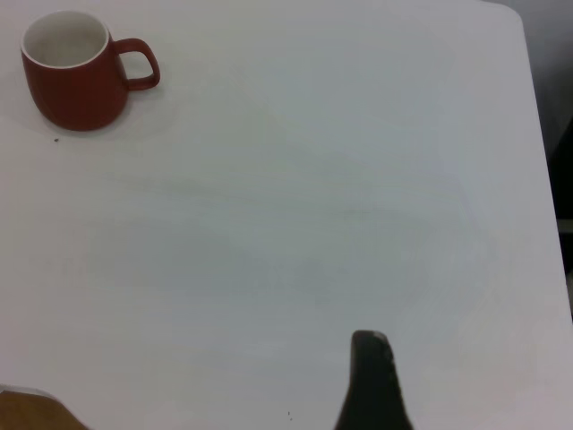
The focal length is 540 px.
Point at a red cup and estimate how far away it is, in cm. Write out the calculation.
Position in the image: (78, 84)
Opposite edges: (35, 102), (112, 39)
Span in pixels = √((112 − 35)² + (102 − 39)²) = 99 px
True span ≈ 9.9 cm
Distance = focal length × true span / span in pixels = 540 × 9.9 / 99 = 54.0 cm
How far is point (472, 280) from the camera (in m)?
0.515
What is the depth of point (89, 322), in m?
0.469
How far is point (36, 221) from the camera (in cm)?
51.3
